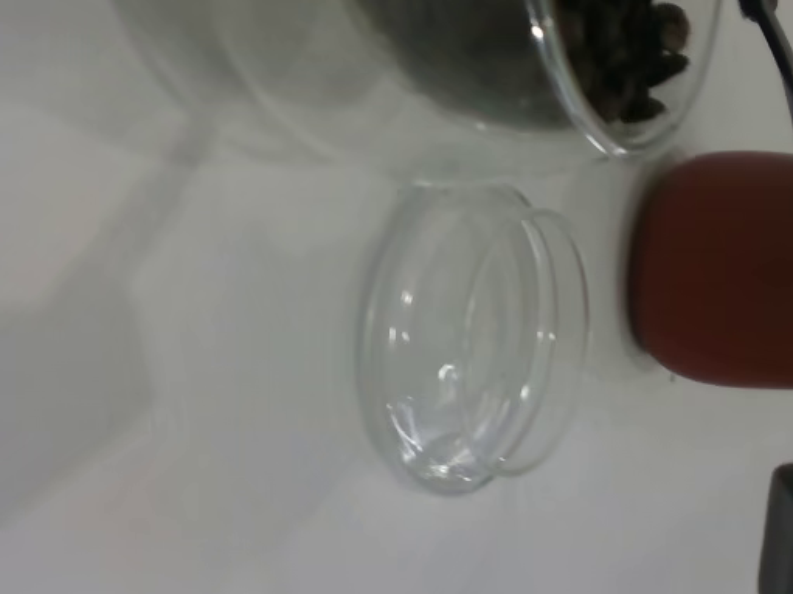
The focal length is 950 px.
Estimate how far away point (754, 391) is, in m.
0.54
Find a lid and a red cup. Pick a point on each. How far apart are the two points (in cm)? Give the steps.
Lid: at (477, 310), depth ≈ 27.9 cm
Red cup: at (722, 245), depth ≈ 33.6 cm
Difference across the image ≈ 8.8 cm
Depth difference = 33.6 - 27.9 = 5.7 cm
Straight-line distance = √(difference across the image² + depth difference²) = √(8.8² + 5.7²) = 10.5 cm
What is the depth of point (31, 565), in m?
0.17
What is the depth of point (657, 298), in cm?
35.0
